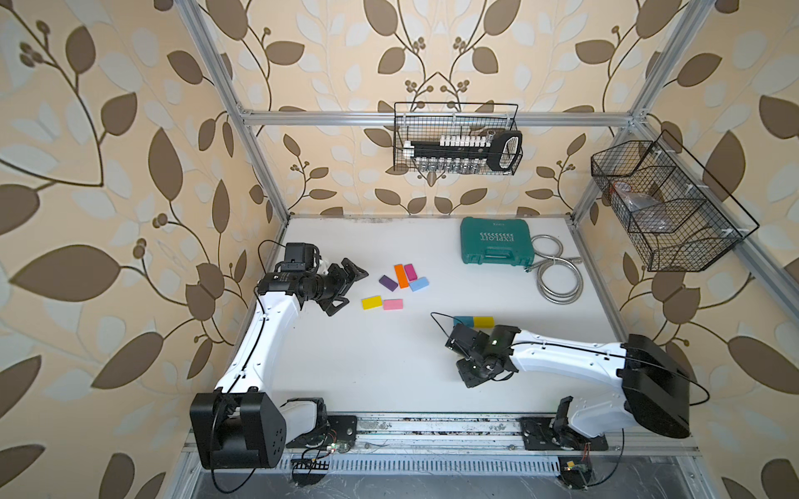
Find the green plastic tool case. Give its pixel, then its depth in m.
(483, 240), 1.086 m
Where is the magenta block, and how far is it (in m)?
(412, 275), 1.048 m
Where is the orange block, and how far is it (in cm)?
(399, 268), 106.6 cm
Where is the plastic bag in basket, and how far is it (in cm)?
(649, 211), 70.6 cm
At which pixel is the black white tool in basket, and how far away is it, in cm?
(451, 154), 86.0 cm
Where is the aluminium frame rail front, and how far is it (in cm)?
(403, 433), 75.6 cm
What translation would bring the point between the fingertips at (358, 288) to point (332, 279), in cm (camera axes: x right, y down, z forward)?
-4.5, -3.4, -9.1
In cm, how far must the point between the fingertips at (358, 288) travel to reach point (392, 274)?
25.9
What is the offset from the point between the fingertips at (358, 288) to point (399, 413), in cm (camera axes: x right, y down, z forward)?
10.8, 31.4, -2.9
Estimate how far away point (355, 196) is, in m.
1.20
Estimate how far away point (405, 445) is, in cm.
73.4
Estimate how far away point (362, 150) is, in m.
1.05
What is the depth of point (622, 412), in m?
0.49
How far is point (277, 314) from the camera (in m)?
0.51
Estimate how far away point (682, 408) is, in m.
0.43
